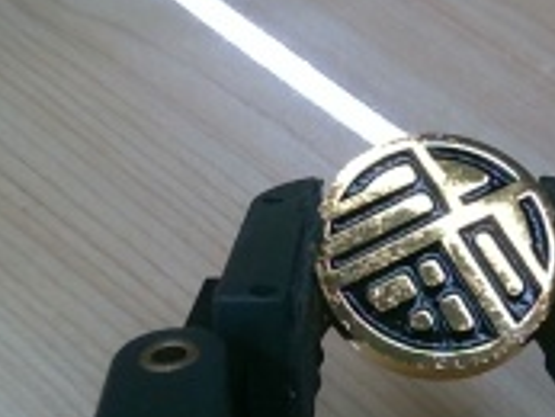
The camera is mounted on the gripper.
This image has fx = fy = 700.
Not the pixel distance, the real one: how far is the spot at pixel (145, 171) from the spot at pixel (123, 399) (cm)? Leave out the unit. 10
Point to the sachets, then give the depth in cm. Sachets not found.
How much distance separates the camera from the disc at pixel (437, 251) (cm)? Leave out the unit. 9
